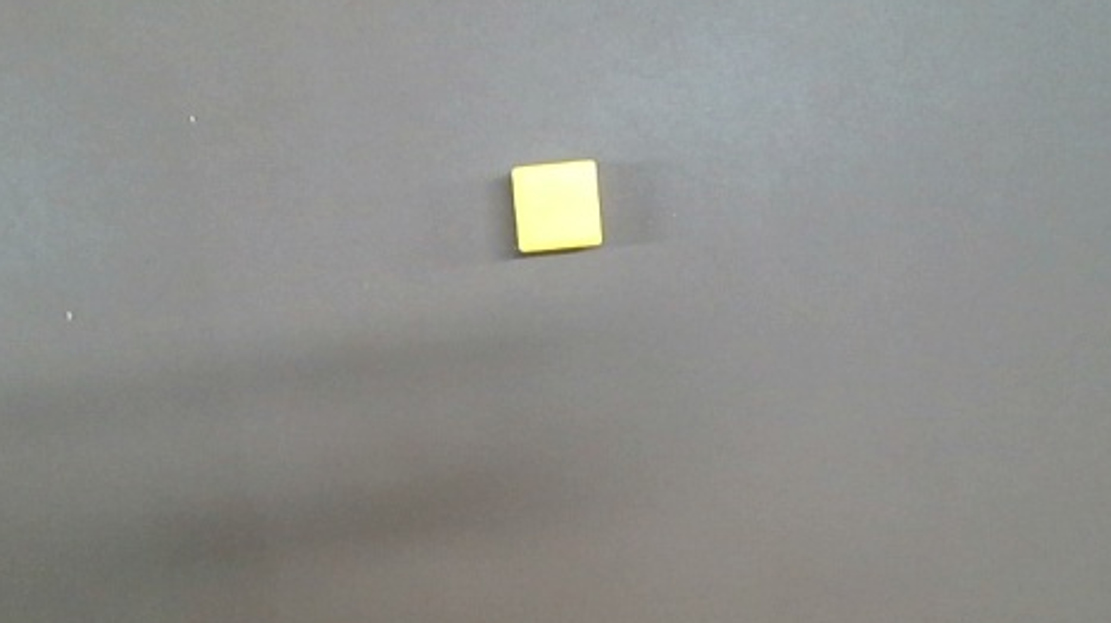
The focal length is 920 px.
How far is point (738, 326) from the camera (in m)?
0.611
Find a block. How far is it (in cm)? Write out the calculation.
Pixel: (557, 210)
Endpoints: (552, 161), (561, 251)
Size in pixels = √((561 - 552)² + (251 - 161)²) = 90 px
Actual size ≈ 5.4 cm
Depth = focal length · actual size / size in pixels = 920 · 5.4 / 90 = 55.2 cm
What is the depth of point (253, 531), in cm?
64.1
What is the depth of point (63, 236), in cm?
59.8
